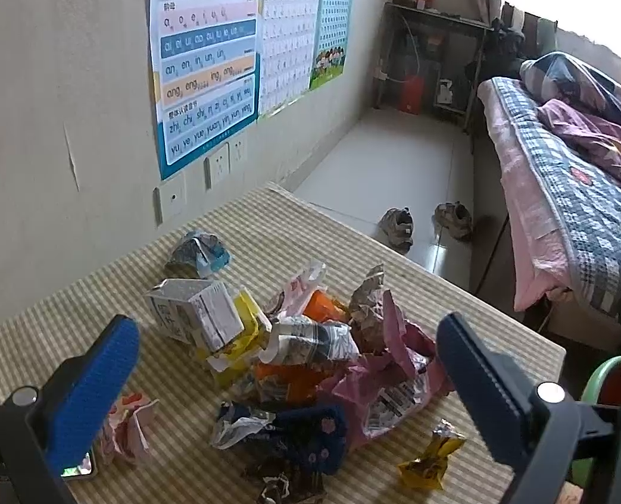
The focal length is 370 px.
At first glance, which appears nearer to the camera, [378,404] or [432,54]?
[378,404]

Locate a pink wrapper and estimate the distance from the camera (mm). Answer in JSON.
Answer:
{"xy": [387, 375], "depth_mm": 318}

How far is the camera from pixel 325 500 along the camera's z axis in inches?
10.45

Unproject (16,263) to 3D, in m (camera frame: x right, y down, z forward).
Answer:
(-0.439, 0.031, 0.422)

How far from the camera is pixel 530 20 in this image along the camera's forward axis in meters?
1.846

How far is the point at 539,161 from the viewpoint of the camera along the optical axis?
78.6cm

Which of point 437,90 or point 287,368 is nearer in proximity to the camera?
point 287,368

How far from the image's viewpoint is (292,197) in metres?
0.596

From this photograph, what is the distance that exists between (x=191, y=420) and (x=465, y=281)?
3.391 ft

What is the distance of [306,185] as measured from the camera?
1476 mm

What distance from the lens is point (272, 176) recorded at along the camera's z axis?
1.218m

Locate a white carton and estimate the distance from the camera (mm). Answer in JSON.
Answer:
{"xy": [197, 312], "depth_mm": 289}

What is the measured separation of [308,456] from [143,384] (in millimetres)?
181

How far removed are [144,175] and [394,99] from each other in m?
2.134

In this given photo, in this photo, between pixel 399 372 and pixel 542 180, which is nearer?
pixel 399 372

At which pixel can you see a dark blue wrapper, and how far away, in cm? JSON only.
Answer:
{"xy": [292, 432], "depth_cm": 26.9}

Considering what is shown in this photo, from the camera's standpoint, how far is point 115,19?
420 millimetres

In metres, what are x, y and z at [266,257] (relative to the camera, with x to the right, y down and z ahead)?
(-0.058, 0.008, 0.485)

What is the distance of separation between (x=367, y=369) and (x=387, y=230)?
3.260ft

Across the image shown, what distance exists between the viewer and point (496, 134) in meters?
1.169

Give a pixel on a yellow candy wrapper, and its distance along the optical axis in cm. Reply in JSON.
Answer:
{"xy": [431, 456], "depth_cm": 27.5}
